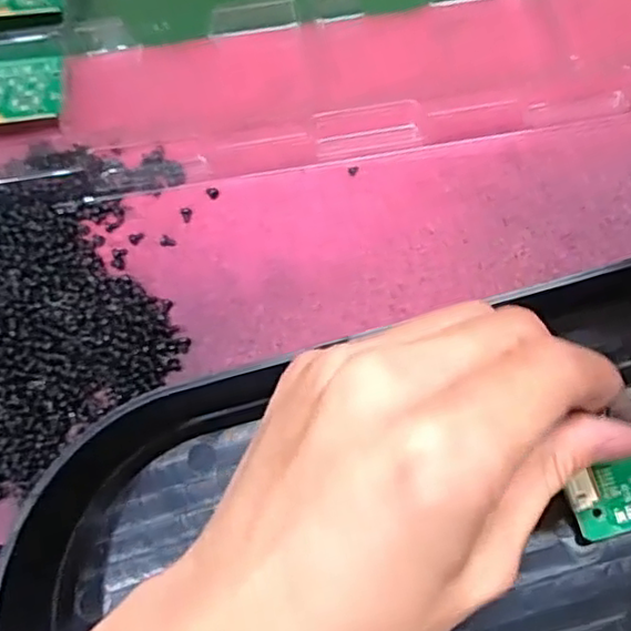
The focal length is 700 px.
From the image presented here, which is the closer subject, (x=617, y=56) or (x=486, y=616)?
(x=486, y=616)

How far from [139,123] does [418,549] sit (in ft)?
0.867

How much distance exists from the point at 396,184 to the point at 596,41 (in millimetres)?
127

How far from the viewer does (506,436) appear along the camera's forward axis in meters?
0.150

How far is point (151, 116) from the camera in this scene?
346 millimetres

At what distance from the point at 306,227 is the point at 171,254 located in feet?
0.202

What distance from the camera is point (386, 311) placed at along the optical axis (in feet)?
0.979

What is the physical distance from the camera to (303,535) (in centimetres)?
16.0

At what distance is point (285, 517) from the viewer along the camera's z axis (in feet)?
0.539

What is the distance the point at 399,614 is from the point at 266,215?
202 mm

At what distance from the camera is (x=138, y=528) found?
28.3 centimetres

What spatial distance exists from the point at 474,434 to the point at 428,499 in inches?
0.64

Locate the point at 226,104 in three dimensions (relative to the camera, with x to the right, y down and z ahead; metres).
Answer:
(-0.043, -0.105, 0.346)

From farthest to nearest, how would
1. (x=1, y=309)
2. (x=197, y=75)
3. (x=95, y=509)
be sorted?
(x=197, y=75)
(x=1, y=309)
(x=95, y=509)

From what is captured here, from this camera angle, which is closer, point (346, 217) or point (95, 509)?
point (95, 509)

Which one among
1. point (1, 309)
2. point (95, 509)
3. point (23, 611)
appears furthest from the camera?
point (1, 309)

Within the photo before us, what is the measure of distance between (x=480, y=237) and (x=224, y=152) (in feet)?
0.418

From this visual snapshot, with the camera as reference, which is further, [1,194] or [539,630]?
[1,194]

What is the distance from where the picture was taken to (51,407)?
11.52 inches

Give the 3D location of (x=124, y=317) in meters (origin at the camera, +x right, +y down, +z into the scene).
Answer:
(-0.080, 0.000, 0.306)

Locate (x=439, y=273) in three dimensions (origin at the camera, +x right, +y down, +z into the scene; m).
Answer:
(0.055, -0.019, 0.302)

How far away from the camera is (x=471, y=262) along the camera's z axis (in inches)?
11.88

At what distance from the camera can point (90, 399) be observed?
296mm
